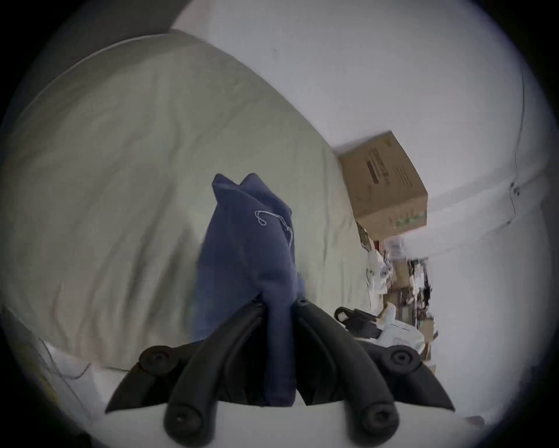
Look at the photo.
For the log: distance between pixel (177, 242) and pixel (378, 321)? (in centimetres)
~42.7 centimeters
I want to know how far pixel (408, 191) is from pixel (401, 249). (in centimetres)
~84.2 centimeters
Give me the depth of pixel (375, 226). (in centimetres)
~104.7 centimeters
